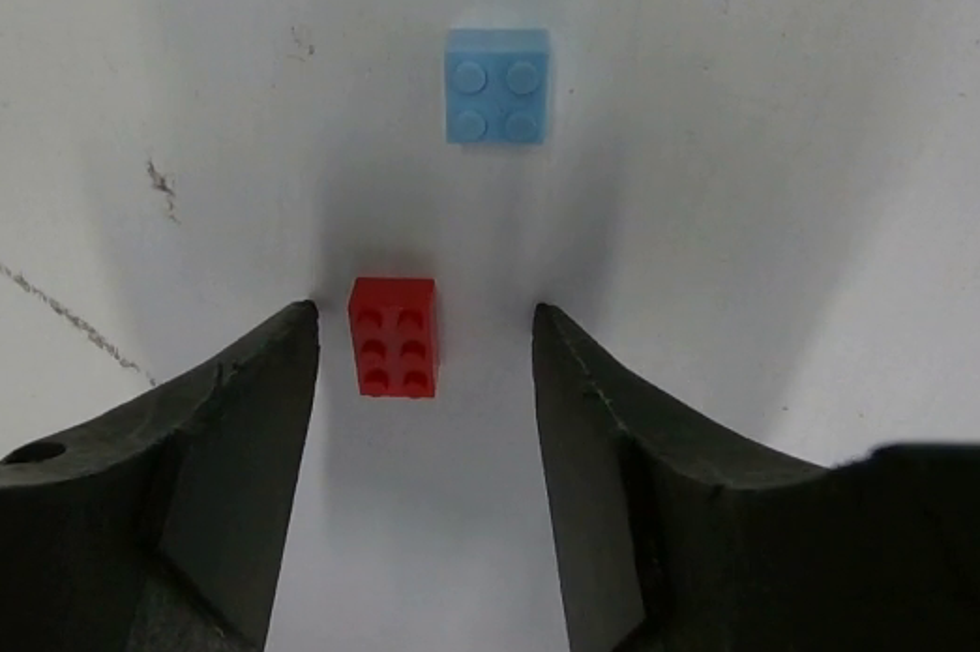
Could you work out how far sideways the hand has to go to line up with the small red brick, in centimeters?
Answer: Left 0.5 cm
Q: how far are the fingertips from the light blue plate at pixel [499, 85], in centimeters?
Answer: 5.5 cm
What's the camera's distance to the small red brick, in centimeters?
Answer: 14.5 cm
